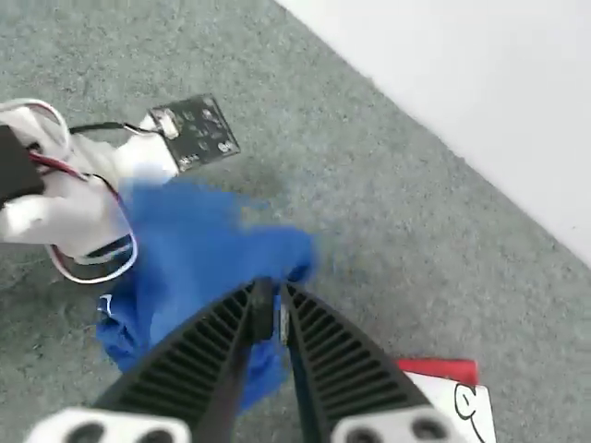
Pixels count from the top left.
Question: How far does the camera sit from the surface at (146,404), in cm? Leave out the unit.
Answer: 7.8

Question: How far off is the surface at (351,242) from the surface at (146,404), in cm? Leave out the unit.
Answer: 34.4

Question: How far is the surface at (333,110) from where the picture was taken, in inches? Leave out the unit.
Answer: 17.6

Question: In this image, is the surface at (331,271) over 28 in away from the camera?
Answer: Nope.

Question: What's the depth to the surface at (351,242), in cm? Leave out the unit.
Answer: 41.4

